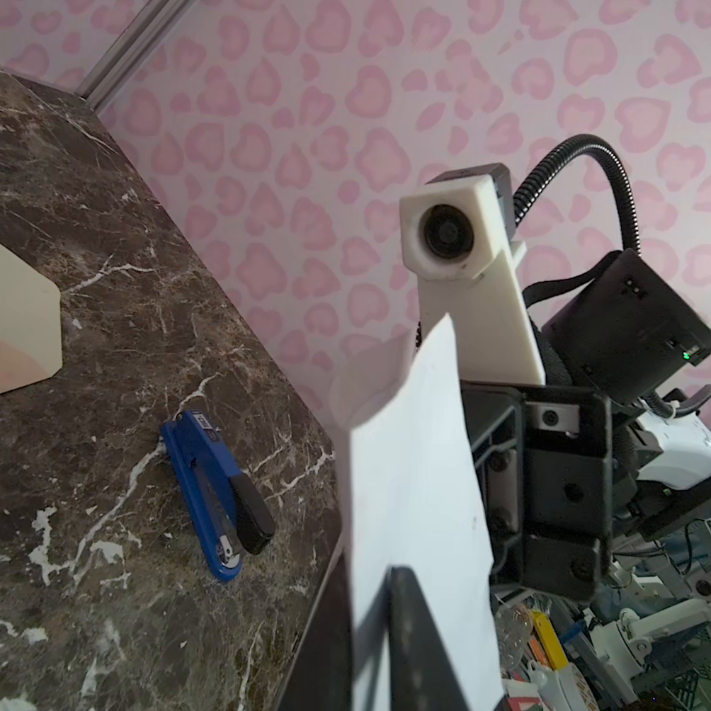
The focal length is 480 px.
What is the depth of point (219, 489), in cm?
44.3
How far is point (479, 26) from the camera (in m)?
0.687
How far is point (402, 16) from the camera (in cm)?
70.1
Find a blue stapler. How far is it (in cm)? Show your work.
Pixel: (219, 491)
Edge pixels: (186, 503), (250, 478)
Size in pixels = √((250 − 186)² + (503 − 478)²) = 69 px
Actual size ≈ 6.4 cm
Depth = focal length × actual size ÷ size in pixels = 480 × 6.4 ÷ 69 = 44.5 cm
